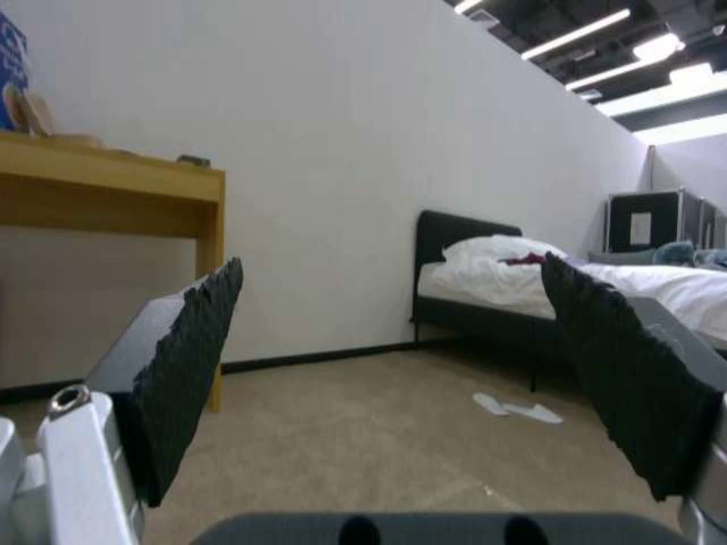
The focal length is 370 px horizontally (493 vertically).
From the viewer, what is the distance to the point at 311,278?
232.0 centimetres

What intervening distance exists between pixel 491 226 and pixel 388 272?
1135mm

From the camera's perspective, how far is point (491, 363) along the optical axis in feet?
8.366

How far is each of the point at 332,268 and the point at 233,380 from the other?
800 millimetres

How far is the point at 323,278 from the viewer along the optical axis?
2374 mm

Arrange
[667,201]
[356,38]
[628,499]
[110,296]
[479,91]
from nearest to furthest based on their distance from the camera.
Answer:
1. [628,499]
2. [110,296]
3. [356,38]
4. [479,91]
5. [667,201]

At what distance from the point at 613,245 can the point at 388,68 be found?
11.891 ft

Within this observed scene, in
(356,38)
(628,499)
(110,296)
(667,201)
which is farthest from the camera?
(667,201)

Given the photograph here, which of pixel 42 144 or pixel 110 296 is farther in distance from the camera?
pixel 110 296

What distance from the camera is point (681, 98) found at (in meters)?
6.478

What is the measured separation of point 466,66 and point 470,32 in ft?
0.730

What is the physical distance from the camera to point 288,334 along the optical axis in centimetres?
223.0

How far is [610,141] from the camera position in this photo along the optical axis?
464.8 cm

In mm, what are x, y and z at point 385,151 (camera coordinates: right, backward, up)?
(144, -2611, 652)

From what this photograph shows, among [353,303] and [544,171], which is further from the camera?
[544,171]

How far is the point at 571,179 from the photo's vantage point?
411.7 centimetres

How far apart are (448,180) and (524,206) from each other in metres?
1.090

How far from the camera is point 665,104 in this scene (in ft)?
21.785

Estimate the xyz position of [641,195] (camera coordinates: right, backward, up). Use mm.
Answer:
(3329, -4432, 717)

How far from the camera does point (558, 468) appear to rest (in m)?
1.297

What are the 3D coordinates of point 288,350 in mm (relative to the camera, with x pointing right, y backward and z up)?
(-462, -2235, -346)

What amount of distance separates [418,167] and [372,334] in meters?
1.002

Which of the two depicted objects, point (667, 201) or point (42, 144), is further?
point (667, 201)
